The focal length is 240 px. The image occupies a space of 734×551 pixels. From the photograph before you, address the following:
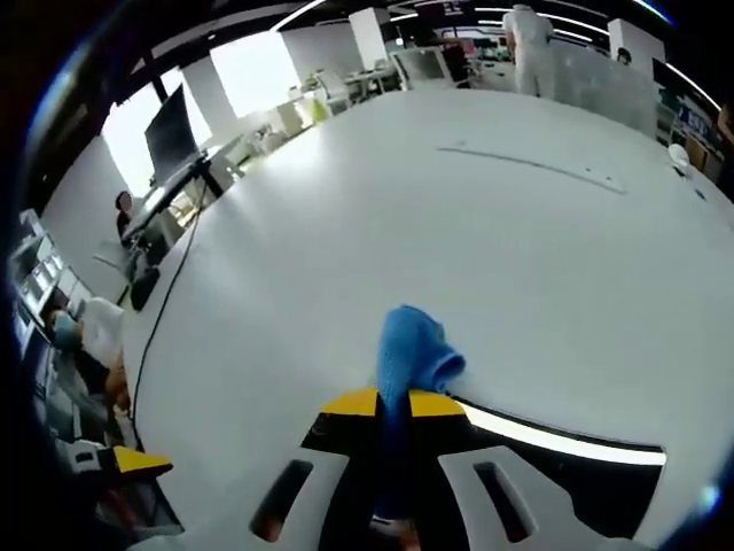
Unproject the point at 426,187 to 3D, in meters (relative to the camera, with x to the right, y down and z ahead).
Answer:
(0.049, -0.108, 0.262)

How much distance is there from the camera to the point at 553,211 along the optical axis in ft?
0.648

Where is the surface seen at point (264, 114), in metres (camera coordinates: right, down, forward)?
(-2.367, -3.318, 3.537)

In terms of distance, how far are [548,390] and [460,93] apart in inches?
34.21

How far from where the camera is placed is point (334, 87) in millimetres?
2529

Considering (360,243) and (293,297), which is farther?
(360,243)

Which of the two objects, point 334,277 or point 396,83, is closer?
point 334,277

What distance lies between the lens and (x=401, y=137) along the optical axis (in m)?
0.385

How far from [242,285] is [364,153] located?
286 millimetres

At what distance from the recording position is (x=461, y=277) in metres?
0.179

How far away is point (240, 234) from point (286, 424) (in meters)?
0.279

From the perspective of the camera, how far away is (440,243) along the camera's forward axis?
0.669 feet

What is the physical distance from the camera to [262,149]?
3575 millimetres

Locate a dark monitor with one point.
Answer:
[172,129]

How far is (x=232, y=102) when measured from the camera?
9.761 feet

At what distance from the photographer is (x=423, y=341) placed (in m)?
0.118

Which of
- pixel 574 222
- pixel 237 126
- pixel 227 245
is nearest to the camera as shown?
pixel 574 222

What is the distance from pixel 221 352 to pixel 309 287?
110 millimetres
